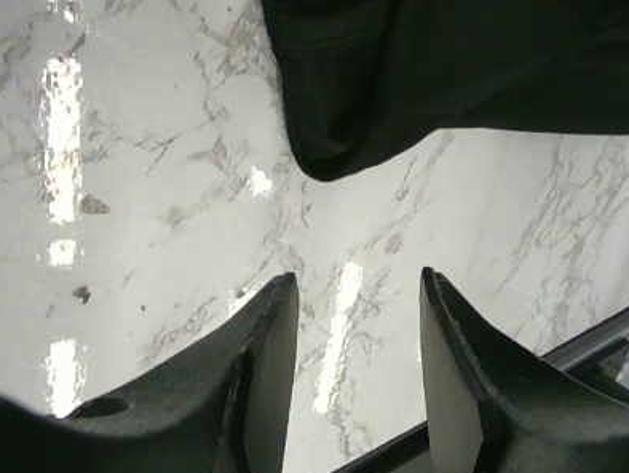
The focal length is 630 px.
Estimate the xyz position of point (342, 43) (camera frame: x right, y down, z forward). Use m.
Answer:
(0.011, -0.073, 0.234)

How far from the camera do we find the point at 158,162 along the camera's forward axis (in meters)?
0.223

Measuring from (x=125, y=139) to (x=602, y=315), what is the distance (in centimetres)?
55.2

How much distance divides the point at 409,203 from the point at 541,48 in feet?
0.338

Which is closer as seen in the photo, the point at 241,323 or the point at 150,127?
the point at 241,323

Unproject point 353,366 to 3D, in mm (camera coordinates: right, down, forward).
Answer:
(23, 75, 365)

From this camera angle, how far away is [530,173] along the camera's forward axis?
38.9 centimetres

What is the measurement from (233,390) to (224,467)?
0.037ft

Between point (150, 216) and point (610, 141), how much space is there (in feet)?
1.160

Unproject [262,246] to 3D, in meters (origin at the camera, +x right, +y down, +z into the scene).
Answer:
(-0.022, 0.004, 0.274)

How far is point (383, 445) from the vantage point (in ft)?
1.437

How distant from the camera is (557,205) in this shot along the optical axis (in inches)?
17.17

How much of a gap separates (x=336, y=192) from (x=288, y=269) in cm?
4.1

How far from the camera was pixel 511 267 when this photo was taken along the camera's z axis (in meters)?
0.434

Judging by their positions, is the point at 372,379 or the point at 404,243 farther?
the point at 372,379

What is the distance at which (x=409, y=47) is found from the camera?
255 mm

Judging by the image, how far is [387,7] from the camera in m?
0.241

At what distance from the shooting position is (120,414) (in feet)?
0.234

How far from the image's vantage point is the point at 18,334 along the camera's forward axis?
0.222m

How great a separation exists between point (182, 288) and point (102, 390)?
0.166 ft

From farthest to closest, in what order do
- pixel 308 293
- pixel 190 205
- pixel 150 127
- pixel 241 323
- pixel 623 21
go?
1. pixel 623 21
2. pixel 308 293
3. pixel 190 205
4. pixel 150 127
5. pixel 241 323

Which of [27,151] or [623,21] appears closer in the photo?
[27,151]

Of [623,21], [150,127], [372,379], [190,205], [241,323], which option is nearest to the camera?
[241,323]
